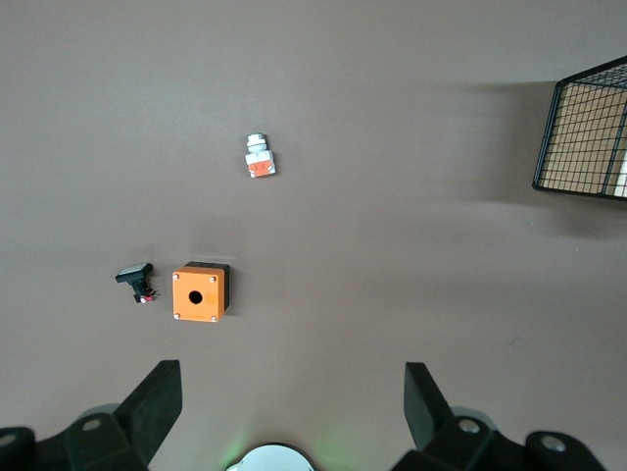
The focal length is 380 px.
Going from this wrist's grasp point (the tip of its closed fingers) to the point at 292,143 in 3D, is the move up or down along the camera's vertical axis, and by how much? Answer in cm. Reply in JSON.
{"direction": "up", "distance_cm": 21.1}

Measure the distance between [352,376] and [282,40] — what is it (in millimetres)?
554

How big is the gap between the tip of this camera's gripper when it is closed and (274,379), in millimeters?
545

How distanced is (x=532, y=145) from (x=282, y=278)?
43.9 centimetres

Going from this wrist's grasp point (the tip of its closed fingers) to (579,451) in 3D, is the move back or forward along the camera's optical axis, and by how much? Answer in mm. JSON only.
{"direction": "back", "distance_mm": 72}

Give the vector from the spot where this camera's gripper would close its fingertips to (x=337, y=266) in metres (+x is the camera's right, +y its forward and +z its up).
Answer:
(0.045, 0.460, 0.019)

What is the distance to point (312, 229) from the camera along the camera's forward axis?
61.3 centimetres

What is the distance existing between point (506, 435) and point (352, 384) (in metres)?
0.291

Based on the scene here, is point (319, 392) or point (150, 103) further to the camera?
point (319, 392)

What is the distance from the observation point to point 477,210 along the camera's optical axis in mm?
593

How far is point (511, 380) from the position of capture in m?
0.648

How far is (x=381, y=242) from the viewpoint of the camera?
612 mm

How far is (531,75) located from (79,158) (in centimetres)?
70.8

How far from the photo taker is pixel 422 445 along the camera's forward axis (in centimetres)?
12.1

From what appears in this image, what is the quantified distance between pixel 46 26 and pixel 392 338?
0.731 metres

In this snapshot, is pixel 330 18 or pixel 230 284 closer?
pixel 330 18

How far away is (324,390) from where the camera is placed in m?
0.672

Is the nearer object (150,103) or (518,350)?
(150,103)

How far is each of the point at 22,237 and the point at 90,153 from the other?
0.198 m

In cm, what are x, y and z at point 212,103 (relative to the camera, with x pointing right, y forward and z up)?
(-16.1, 58.2, 20.9)

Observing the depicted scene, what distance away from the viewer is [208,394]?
2.256 feet

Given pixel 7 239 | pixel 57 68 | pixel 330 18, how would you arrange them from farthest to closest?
pixel 7 239 → pixel 57 68 → pixel 330 18

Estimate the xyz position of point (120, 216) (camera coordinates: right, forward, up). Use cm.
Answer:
(-32.5, 62.7, 3.9)

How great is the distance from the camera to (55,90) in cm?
59.0

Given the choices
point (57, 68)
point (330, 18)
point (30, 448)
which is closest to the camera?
point (30, 448)

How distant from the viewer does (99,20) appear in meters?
0.566

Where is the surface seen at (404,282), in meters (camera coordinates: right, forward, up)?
(0.144, 0.623, -0.069)
